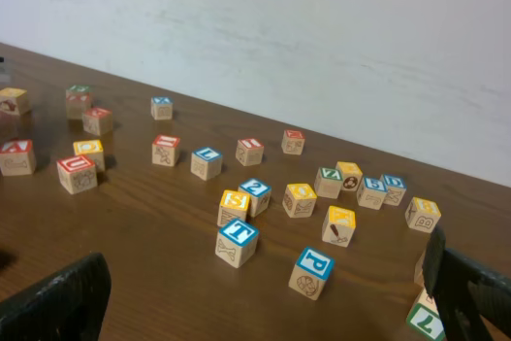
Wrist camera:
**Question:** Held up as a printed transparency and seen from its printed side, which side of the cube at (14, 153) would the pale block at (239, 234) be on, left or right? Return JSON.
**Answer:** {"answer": "right"}

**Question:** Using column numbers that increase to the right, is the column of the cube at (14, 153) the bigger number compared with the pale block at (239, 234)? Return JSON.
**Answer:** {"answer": "no"}

